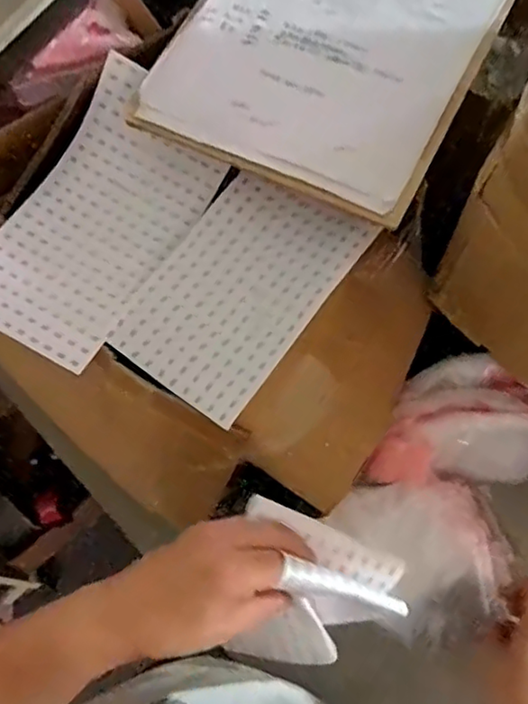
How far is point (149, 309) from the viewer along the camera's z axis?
1.557 feet

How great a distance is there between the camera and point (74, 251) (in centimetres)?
50.1

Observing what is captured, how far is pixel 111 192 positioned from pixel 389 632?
46.7 centimetres

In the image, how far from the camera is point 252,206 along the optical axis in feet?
1.638

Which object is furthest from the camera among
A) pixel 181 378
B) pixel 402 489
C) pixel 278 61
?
pixel 402 489

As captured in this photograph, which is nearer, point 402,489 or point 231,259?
point 231,259

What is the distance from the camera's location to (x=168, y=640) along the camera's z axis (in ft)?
1.161

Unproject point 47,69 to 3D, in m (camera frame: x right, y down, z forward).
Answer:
(-0.188, -0.243, 0.568)

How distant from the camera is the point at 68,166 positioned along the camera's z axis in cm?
51.9

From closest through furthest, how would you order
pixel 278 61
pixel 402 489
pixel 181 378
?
pixel 181 378 → pixel 278 61 → pixel 402 489

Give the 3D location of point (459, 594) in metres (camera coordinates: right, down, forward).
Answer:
(0.185, 0.229, 0.556)

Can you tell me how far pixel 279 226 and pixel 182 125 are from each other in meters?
0.104

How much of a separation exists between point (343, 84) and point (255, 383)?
0.251m

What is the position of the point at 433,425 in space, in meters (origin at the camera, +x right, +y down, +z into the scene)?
(0.161, 0.072, 0.574)

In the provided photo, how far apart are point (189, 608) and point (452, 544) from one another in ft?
1.069

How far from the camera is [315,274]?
46.5cm

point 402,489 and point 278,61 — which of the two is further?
point 402,489

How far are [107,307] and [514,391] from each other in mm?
358

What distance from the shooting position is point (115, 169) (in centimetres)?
52.0

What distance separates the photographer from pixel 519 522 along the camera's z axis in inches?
23.41

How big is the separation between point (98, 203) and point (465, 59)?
31.0cm

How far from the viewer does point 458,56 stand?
50.2 centimetres
